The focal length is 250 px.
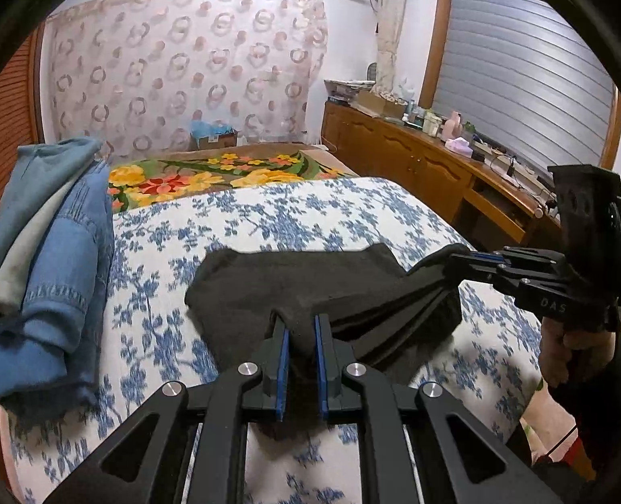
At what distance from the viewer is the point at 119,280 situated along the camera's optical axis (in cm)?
20.6

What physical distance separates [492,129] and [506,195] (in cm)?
67.4

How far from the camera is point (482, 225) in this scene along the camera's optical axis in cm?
126.5

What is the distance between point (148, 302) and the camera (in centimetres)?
19.7

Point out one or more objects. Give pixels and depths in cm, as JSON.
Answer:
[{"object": "black pants", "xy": [293, 281], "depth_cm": 22.9}]

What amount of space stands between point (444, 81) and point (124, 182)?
213.7 cm

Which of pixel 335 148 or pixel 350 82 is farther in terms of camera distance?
pixel 335 148

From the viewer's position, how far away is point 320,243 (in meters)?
0.302

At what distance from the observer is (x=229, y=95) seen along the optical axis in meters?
1.565

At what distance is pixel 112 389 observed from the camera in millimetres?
126

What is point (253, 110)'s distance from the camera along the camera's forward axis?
1721 millimetres

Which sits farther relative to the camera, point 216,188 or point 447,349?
point 216,188

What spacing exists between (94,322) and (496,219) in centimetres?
141.3

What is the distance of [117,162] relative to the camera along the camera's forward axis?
4.650ft

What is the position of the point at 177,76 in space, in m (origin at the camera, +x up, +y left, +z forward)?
(1.287, 0.942, 1.272)

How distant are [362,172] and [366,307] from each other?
1.849 meters

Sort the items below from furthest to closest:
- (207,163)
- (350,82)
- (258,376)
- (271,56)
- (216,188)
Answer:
(350,82) > (271,56) > (207,163) > (216,188) > (258,376)

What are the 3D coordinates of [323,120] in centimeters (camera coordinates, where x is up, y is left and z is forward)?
(120.8, -12.8, 206.2)
